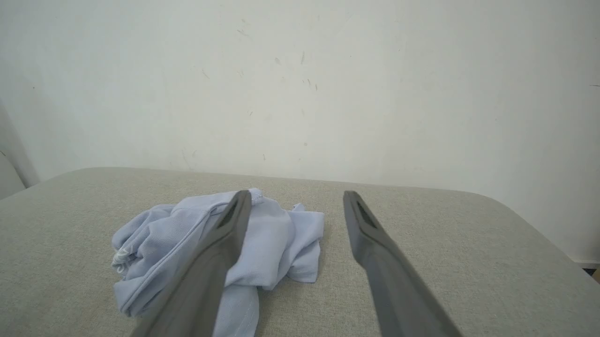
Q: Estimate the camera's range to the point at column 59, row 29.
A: 24.7 inches
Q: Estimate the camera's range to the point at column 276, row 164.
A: 27.3 inches
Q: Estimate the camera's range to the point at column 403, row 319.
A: 2.1 inches
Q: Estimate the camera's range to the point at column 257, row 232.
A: 9.7 inches
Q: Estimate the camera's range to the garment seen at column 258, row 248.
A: 9.0 inches
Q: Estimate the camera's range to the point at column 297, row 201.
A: 16.4 inches
